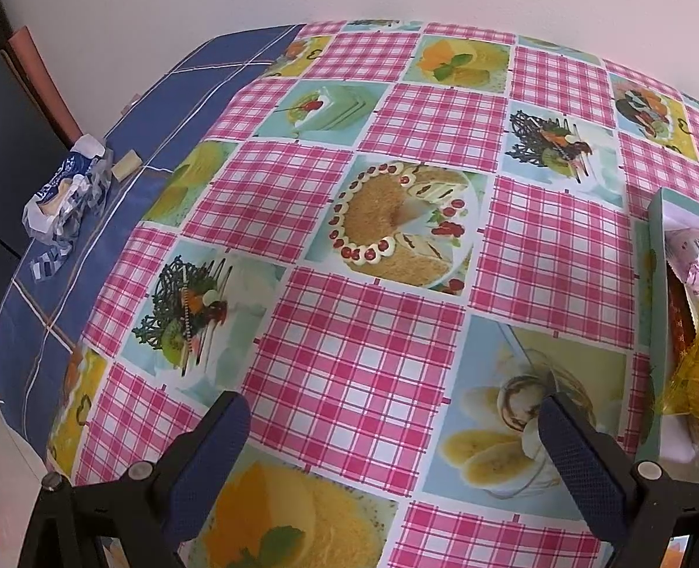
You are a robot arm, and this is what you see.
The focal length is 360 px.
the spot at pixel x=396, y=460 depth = 0.186 m
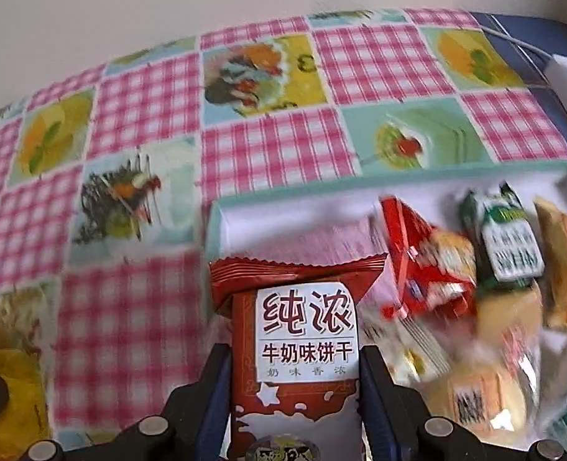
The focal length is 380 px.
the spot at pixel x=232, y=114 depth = 0.348 m
